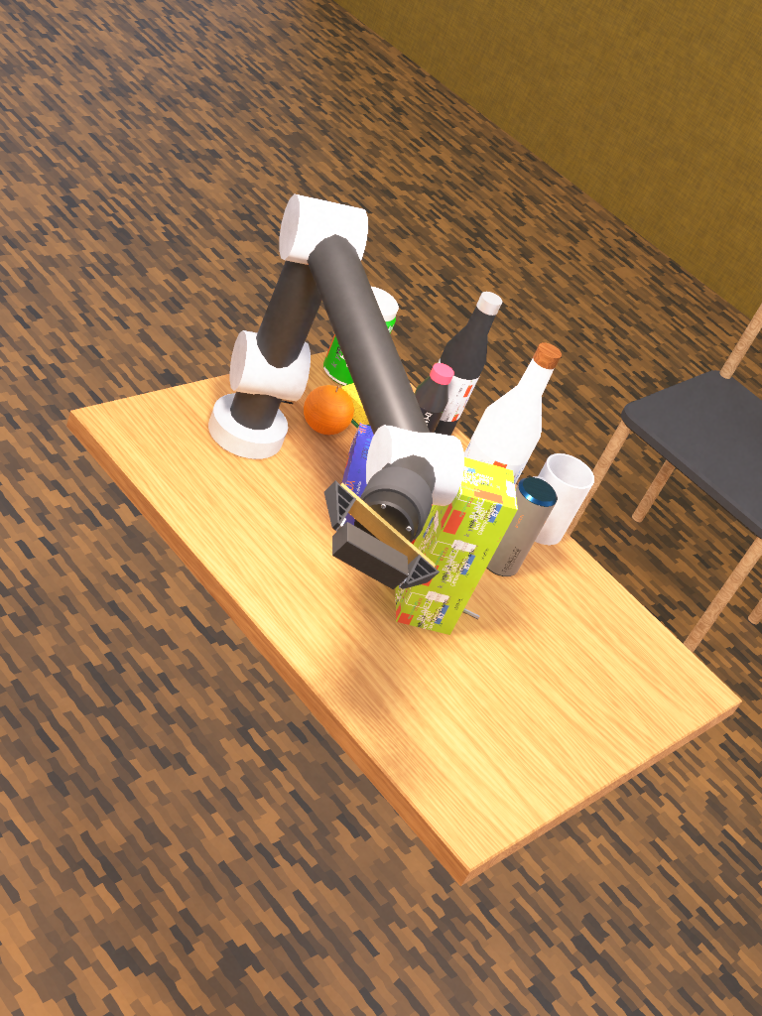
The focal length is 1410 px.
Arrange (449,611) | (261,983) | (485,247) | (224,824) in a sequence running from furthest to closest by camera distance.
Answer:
(485,247), (224,824), (261,983), (449,611)

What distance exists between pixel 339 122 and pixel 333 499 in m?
3.499

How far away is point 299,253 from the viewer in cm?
162.0

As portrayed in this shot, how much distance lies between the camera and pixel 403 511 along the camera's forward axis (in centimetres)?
139.4

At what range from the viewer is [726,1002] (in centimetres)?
250.6

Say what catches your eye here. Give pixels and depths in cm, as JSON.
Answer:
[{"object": "can", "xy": [523, 525], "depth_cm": 176.9}, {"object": "box", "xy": [459, 547], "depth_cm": 161.9}]

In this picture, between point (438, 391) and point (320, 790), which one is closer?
point (438, 391)

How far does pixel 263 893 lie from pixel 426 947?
291 millimetres

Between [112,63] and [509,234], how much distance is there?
1.347 meters

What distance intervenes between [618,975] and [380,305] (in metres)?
1.281

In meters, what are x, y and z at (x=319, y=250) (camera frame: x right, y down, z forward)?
(-0.070, -0.294, 1.611)

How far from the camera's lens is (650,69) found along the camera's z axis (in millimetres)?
4588

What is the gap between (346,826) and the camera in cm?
250.9

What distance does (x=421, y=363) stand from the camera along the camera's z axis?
12.206ft

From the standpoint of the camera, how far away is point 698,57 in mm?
4460

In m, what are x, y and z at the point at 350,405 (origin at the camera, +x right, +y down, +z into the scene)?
(-0.041, -0.138, 1.903)

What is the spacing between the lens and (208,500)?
1746 mm

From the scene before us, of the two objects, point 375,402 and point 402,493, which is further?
point 375,402
